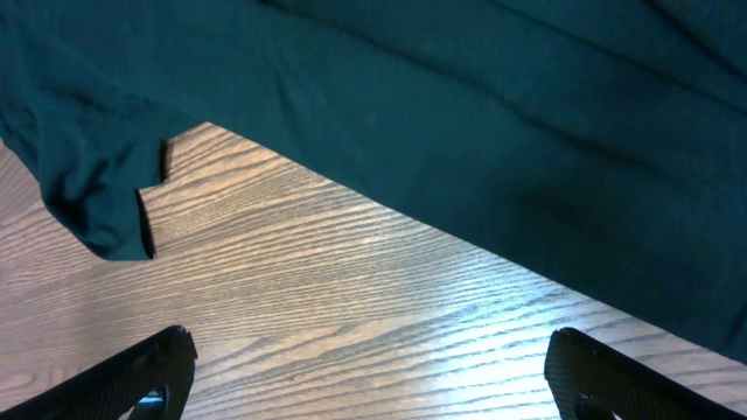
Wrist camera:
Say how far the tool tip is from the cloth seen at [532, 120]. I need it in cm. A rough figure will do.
14 centimeters
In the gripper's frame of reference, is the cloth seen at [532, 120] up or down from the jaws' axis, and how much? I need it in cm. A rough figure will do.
up by 4 centimeters
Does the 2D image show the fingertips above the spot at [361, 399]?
yes
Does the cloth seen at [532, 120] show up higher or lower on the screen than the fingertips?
higher
